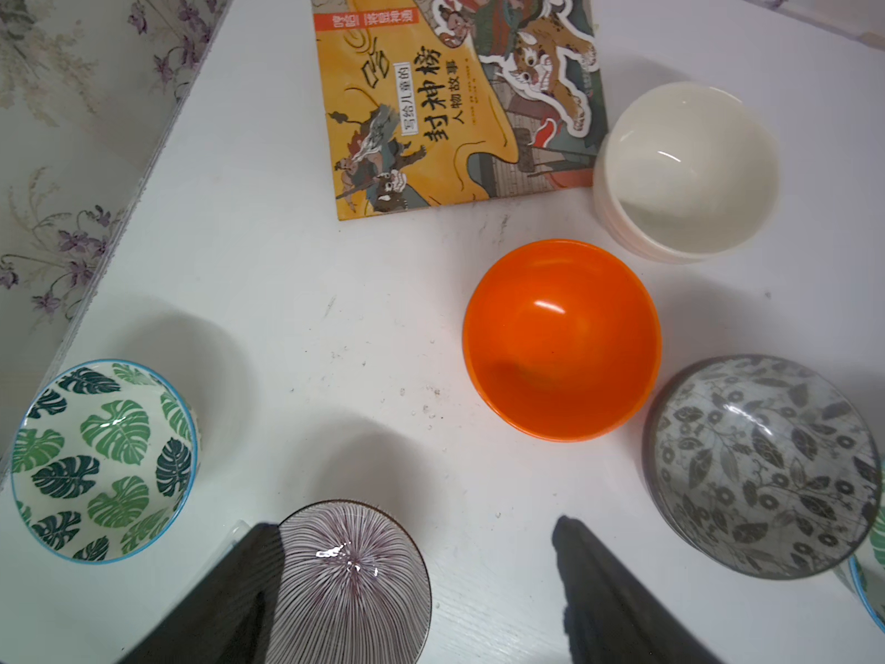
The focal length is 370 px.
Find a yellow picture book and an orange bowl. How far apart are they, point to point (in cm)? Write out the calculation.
Yellow picture book: pixel (464, 88), depth: about 30.9 cm
Orange bowl: pixel (560, 323), depth: about 27.0 cm
Difference in the image plane: about 19.4 cm
Depth difference = 30.9 - 27.0 = 3.9 cm
Straight-line distance = sqrt(difference in the image plane^2 + depth difference^2) = sqrt(19.4^2 + 3.9^2) = 19.8 cm
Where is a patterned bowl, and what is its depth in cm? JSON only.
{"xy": [759, 448], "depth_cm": 25.2}
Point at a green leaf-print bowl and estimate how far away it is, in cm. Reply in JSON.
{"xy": [103, 471], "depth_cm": 27.9}
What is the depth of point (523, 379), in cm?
26.7
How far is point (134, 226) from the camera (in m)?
0.32
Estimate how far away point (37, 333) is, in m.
0.34
